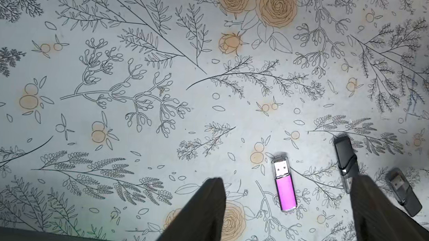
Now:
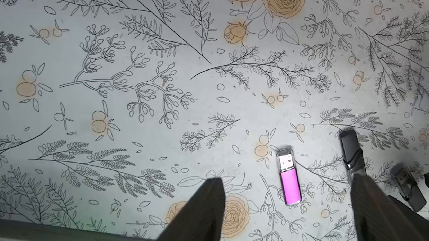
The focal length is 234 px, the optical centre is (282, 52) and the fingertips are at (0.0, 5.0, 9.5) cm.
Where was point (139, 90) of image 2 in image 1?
[137, 101]
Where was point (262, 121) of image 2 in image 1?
[257, 129]
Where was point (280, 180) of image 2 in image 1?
[276, 186]
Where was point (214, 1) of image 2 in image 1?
[208, 13]
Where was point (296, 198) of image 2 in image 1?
[292, 205]
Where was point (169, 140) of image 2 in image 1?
[166, 149]
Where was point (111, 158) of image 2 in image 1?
[110, 167]
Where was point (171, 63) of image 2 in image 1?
[167, 74]
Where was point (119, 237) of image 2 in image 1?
out of view
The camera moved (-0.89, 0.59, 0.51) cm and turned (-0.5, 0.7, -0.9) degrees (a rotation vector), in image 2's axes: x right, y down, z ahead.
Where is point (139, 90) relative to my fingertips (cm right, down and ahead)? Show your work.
Match in image 1: (137, 101)
Lens distortion: small
Without the rotation = (137, 101) rotated by (0.5, -0.7, 0.9) degrees = (133, 97)
Shift in y = 97 - 90 = 7 px, too small to triangulate
Depth by eye ≈ 19.6 cm
Right of the camera ≈ -12.0 cm
Down from the camera ≈ 3.0 cm
Offset = (right, down, depth) - fingertips = (-12.0, 3.0, 19.6) - (0.0, 5.0, 9.5) = (-12.0, -2.0, 10.1) cm
Between the fingers? no
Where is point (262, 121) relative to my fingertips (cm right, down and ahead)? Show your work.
Match in image 1: (257, 129)
Lens distortion: small
Without the rotation = (257, 129) rotated by (0.5, -0.7, 0.9) degrees = (253, 126)
Shift in x = 253 - 262 = -9 px, too small to triangulate
Depth by eye ≈ 21.8 cm
Right of the camera ≈ -1.8 cm
Down from the camera ≈ 6.0 cm
Offset = (right, down, depth) - fingertips = (-1.8, 6.0, 21.8) - (0.0, 5.0, 9.5) = (-1.8, 1.0, 12.3) cm
Between the fingers? no
